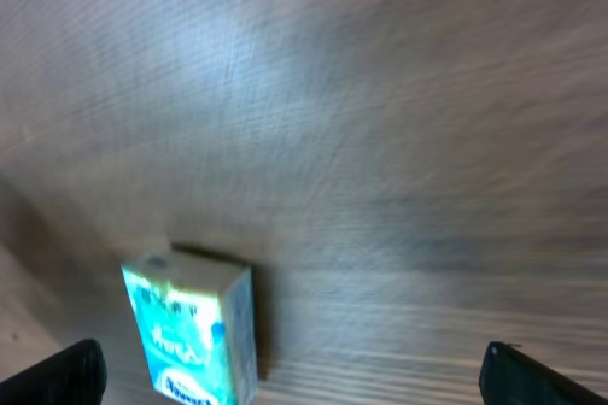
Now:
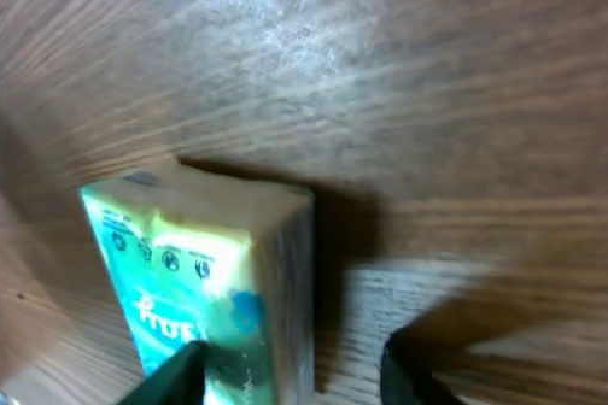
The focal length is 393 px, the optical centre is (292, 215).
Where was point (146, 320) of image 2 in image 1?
[156, 342]
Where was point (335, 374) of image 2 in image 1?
[271, 368]
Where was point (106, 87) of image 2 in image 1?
[125, 201]
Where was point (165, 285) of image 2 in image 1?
[172, 321]
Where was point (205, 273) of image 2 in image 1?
[195, 313]
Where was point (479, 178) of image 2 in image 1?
[323, 266]
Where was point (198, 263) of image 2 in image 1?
[191, 309]
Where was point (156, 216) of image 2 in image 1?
[168, 283]
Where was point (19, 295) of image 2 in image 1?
[14, 336]
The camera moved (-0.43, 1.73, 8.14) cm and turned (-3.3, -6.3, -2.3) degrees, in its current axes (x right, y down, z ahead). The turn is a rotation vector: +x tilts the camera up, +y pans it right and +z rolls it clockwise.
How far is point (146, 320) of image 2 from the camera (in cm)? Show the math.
Match in image 1: (156, 342)
Lens distortion: small
With the camera's turn undone = (156, 342) rotated by (3.3, 6.3, 2.3) degrees = (200, 309)
Shift in x = 200 - 146 = 54 px
Pixels from centre = 200 - 292 = -92 px
Depth = (focal length * move right - pixels from centre * move ahead) / shift = (393 * (-0.43) - (-92) * 8.14) / 54 = (-168.99 - (-748.88)) / 54 = 579.89 / 54 = 10.7 cm
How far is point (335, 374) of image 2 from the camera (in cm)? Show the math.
Match in image 1: (271, 368)
Lens distortion: small
With the camera's turn undone = (271, 368) rotated by (3.3, 6.3, 2.3) degrees = (309, 342)
Shift in y = 342 - 374 = -32 px
Pixels from centre = 342 - 215 = 127 px
Depth = (focal length * move down - pixels from centre * move ahead) / shift = (393 * 1.73 - 127 * 8.14) / (-32) = (679.89 - 1033.78) / (-32) = -353.89 / (-32) = 11.1 cm
